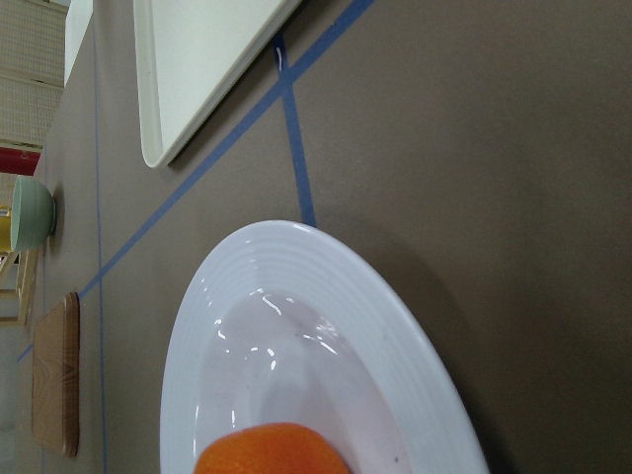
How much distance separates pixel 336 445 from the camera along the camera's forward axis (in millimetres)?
195

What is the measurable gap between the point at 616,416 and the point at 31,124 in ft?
7.00

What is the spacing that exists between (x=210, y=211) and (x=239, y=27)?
0.405 ft

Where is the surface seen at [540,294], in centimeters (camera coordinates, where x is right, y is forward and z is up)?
(6.8, 13.9, -1.8)

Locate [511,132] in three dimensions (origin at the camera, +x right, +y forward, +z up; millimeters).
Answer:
(63, 149, 34)

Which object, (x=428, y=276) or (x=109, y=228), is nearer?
(x=428, y=276)

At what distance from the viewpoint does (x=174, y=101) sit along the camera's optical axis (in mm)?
379

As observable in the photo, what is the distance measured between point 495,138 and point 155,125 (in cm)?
32.7

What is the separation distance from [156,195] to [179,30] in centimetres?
14.1

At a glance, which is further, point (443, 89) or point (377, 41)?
point (377, 41)

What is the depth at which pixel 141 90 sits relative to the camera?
0.42m

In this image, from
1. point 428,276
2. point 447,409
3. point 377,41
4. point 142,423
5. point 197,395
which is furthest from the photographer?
point 142,423

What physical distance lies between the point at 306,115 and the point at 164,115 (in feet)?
0.68

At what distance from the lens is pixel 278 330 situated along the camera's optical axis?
0.21 m

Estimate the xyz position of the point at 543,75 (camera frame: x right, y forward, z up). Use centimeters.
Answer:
(7.0, 14.2, 5.0)

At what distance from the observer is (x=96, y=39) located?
2.074ft

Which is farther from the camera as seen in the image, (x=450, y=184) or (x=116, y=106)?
(x=116, y=106)

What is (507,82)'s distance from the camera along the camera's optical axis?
0.15m

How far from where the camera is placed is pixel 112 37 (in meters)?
0.56

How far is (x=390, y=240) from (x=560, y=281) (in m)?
0.07

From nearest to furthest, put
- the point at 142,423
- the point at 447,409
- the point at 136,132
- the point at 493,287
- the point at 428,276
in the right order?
the point at 447,409, the point at 493,287, the point at 428,276, the point at 142,423, the point at 136,132

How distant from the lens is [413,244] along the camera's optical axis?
0.18 m

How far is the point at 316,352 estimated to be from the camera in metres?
0.20
